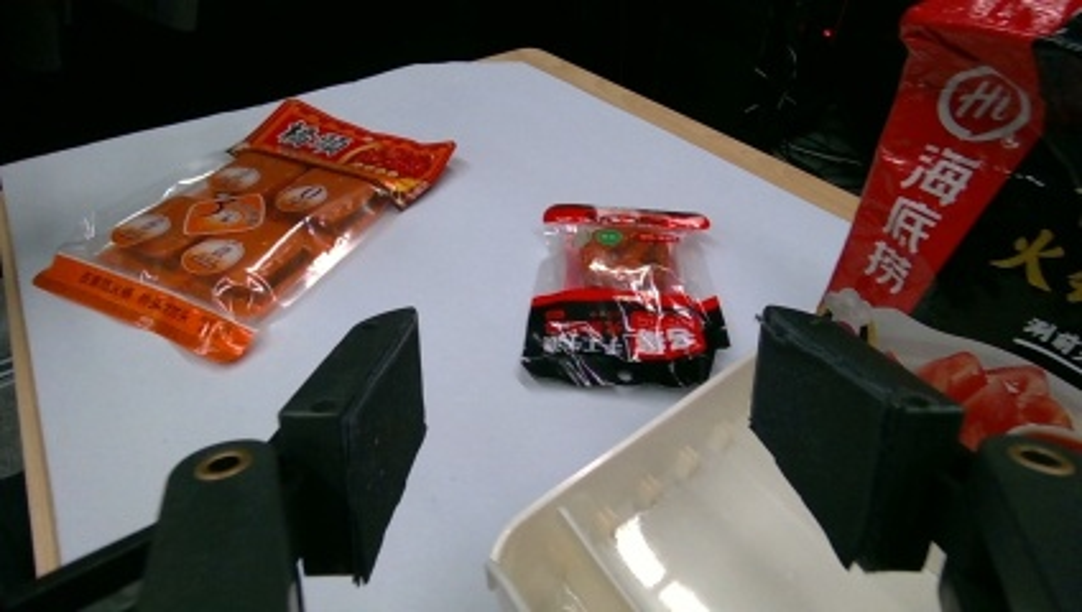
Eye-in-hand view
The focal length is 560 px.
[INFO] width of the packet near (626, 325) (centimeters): 11.2
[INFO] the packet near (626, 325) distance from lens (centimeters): 32.7
